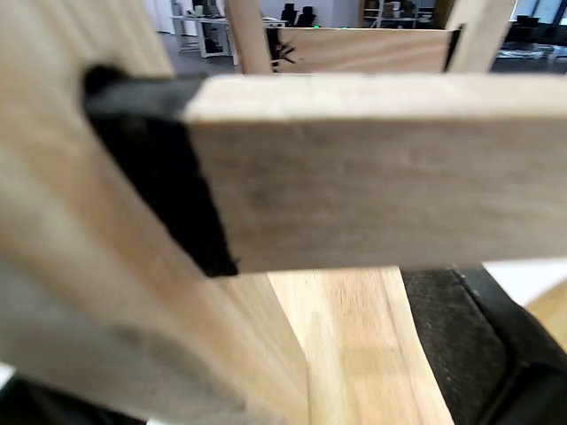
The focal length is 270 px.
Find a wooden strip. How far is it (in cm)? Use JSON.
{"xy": [333, 170], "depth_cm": 4.3}
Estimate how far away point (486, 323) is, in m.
0.057
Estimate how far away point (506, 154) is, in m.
0.042
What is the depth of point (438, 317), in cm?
7.2
